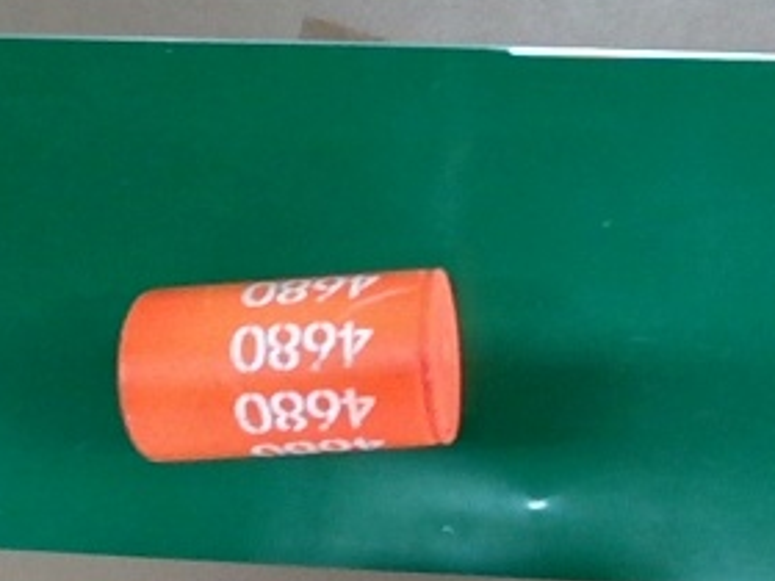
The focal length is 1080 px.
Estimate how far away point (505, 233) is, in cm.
29.5
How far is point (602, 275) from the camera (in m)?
0.295
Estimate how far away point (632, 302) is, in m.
0.295
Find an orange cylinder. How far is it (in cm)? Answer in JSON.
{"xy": [336, 363], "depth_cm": 26.8}
